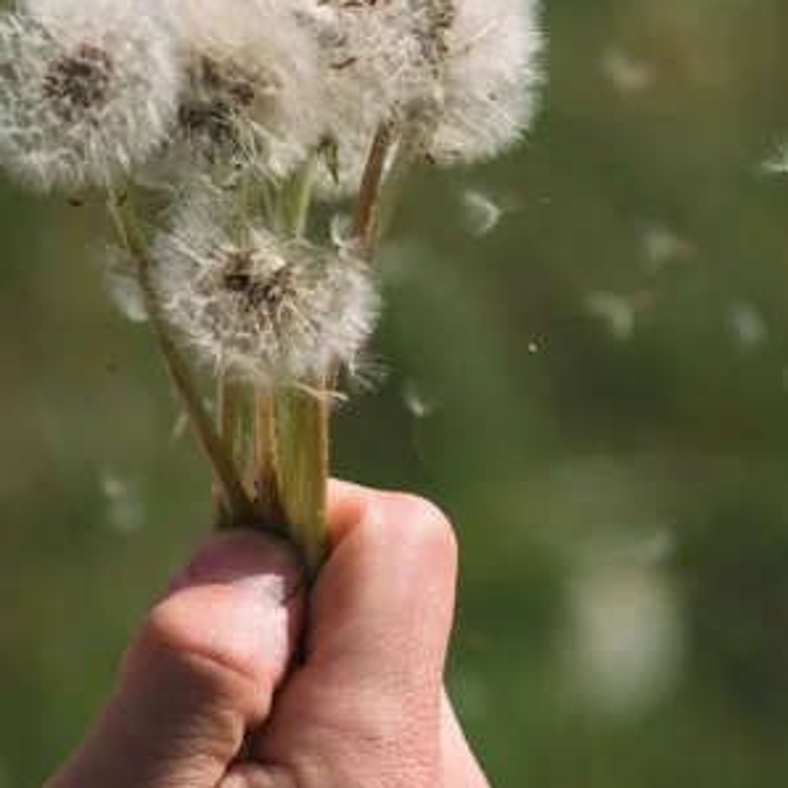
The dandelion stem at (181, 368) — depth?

The dandelion stem at (181, 368) sits about 41.4 cm away.

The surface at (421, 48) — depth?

The surface at (421, 48) sits about 41.9 cm away.

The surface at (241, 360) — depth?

The surface at (241, 360) sits about 40.7 cm away.

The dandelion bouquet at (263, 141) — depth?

The dandelion bouquet at (263, 141) sits about 40.8 cm away.

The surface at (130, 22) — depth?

The surface at (130, 22) sits about 40.8 cm away.

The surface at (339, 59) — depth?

The surface at (339, 59) sits about 41.3 cm away.

